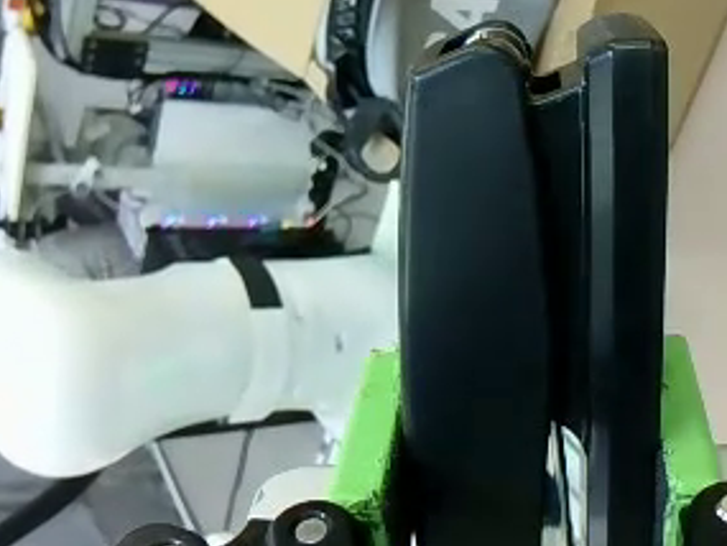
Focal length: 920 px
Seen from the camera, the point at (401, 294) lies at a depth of 12.3 cm.
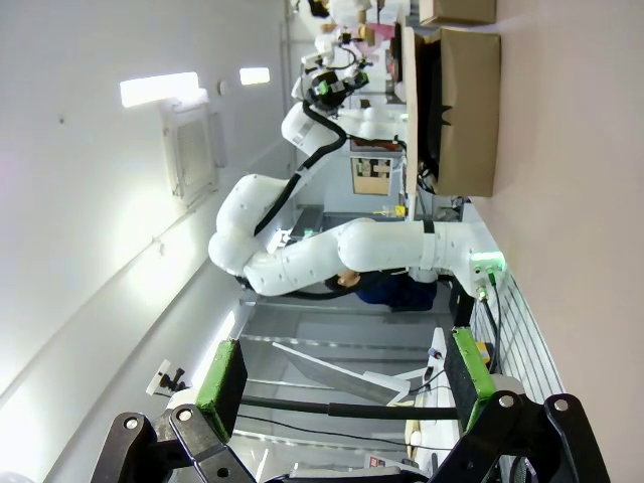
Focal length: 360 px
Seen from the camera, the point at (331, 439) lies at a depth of 288.2 cm.
